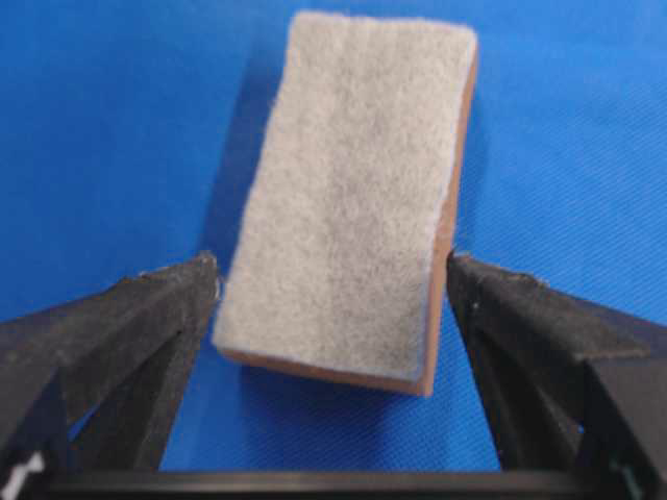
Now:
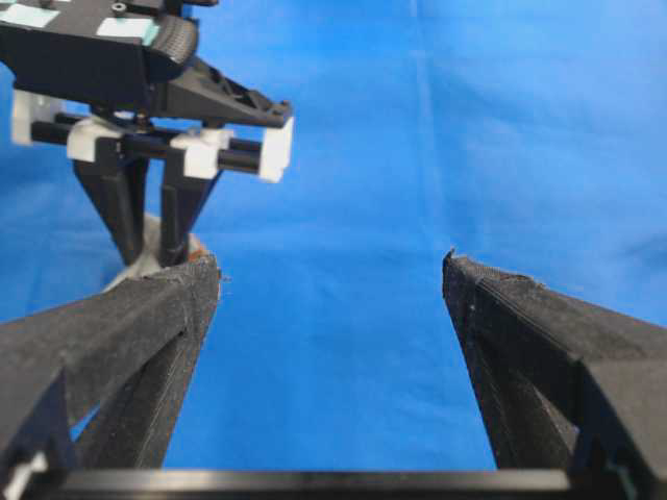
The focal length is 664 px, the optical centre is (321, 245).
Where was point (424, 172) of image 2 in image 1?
out of view
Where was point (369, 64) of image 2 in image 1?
out of view
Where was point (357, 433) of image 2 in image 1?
out of view
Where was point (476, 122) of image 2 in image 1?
out of view
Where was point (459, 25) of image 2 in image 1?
out of view
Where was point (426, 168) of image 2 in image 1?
out of view
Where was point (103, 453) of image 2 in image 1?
on the gripper
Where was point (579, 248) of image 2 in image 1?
out of view
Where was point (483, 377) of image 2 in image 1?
on the gripper
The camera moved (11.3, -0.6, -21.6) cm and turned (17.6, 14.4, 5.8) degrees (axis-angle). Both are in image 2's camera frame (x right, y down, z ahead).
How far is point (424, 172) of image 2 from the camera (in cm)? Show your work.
In image 1: out of view, so can't triangulate
Depth ≈ 47.4 cm
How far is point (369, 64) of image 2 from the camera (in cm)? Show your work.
In image 1: out of view, so can't triangulate
Depth ≈ 53.7 cm
